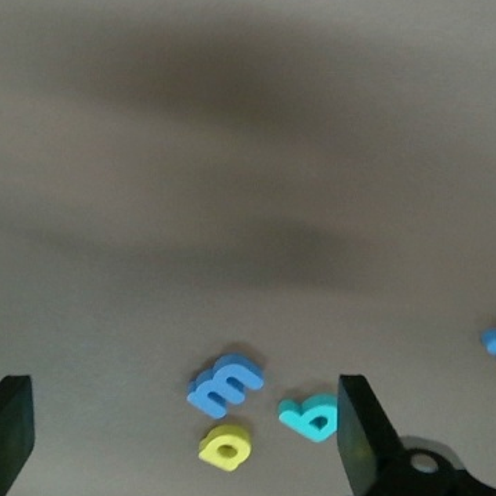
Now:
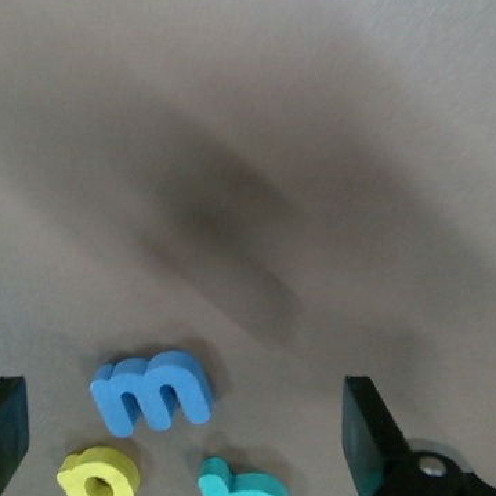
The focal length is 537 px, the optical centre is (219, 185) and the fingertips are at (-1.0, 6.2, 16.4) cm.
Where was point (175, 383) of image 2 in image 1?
[233, 374]
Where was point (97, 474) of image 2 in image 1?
[221, 443]
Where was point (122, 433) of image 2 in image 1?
[220, 414]
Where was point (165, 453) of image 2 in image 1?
[254, 412]
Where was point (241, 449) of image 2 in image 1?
[295, 388]
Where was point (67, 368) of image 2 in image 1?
[170, 395]
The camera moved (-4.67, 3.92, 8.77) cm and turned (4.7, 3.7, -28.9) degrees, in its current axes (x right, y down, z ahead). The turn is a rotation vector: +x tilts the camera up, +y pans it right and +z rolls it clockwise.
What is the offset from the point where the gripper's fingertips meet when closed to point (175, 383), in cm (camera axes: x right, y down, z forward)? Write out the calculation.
Same point in image 1: (233, 374)
Lens distortion: small
With the camera's turn undone = (233, 374) rotated by (-4.7, -3.7, 28.9) degrees = (92, 398)
Shift in x = 92 - 175 = -83 px
Pixels from centre = 92 - 219 = -127 px
Depth = (focal length * move right - pixels from centre * move ahead) / shift = (537 * (-4.67) - (-127) * 8.77) / (-83) = (-2507.79 - (-1113.79)) / (-83) = -1394 / (-83) = 16.8 cm
Right of the camera = (x - centre x) * depth / focal length = (175 - 219) * 16.8 / 537 = -1.4 cm
Down from the camera = (y - centre y) * depth / focal length = (383 - 185) * 16.8 / 537 = 6.2 cm
From the fingertips = (right, down, depth) - fingertips = (-1.4, 6.2, 16.8) - (-1.0, 6.2, 16.4) = (-0.4, 0.0, 0.4) cm
Between the fingers? yes
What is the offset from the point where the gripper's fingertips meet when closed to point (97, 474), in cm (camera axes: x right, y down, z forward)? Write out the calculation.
Same point in image 1: (221, 443)
Lens distortion: small
With the camera's turn undone = (221, 443) rotated by (-4.7, -3.7, 28.9) degrees = (44, 458)
Shift in x = 44 - 97 = -53 px
Pixels from centre = 44 - 219 = -175 px
Depth = (focal length * move right - pixels from centre * move ahead) / shift = (537 * (-4.67) - (-175) * 8.77) / (-53) = (-2507.79 - (-1534.75)) / (-53) = -973.04 / (-53) = 18.4 cm
Right of the camera ≈ -4.3 cm
Down from the camera ≈ 10.0 cm
From the fingertips = (right, down, depth) - fingertips = (-4.3, 10.0, 18.4) - (-1.0, 6.2, 16.4) = (-3.3, 3.8, 2.0) cm
Between the fingers? no
